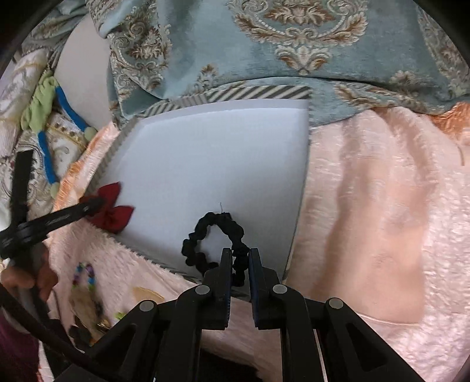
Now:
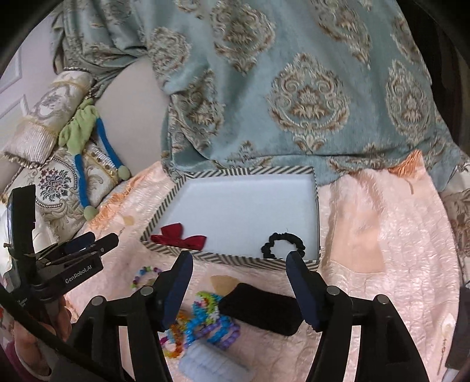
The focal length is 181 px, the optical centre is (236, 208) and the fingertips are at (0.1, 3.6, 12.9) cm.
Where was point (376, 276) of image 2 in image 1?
[405, 330]
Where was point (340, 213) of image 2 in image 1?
[362, 182]
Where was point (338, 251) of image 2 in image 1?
[354, 268]
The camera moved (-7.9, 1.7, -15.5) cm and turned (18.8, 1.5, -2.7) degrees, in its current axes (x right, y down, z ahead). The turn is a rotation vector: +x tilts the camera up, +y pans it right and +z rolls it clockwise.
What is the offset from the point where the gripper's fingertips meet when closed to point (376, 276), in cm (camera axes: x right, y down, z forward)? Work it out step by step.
In image 1: (405, 330)
Lens distortion: too large to triangulate
Depth ~ 19.2 cm
Right of the camera ~ 20.3 cm
Down from the camera ~ 9.8 cm
Offset = (right, down, depth) - fingertips = (20.3, 9.8, 19.2) - (0.1, 3.6, 12.9) = (20.2, 6.2, 6.3) cm
Would the fingertips close on that exact spot? no
